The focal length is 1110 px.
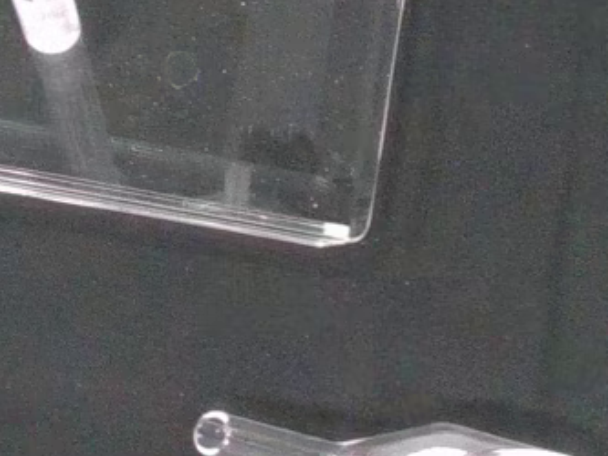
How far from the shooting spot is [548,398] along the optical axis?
0.303 meters

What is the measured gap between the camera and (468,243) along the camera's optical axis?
0.315m

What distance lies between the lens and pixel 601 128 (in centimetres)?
32.9

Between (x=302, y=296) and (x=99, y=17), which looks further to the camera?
(x=99, y=17)

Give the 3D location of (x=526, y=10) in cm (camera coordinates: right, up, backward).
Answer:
(6.8, 6.7, -34.0)

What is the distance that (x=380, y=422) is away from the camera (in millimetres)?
297

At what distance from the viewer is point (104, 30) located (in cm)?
32.6

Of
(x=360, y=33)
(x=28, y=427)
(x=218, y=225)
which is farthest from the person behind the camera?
(x=360, y=33)

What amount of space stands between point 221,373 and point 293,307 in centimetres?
2.6

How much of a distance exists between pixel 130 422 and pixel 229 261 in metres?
0.050

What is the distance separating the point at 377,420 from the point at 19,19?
0.147 m

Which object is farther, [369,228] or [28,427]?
[369,228]

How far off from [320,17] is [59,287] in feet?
0.363

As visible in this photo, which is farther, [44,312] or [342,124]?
[342,124]

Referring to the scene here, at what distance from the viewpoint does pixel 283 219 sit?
31.2 cm

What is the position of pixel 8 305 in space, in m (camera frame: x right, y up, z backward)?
(-0.079, -0.021, -0.300)

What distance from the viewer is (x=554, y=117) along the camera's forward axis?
1.079 feet

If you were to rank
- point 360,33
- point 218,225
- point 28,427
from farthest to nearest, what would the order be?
point 360,33, point 218,225, point 28,427

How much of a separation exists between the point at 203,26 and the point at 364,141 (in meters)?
0.059

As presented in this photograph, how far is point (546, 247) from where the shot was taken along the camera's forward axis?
31.6cm

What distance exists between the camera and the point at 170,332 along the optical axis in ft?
0.986

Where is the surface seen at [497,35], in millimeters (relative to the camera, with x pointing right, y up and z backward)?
(59, 59, -336)
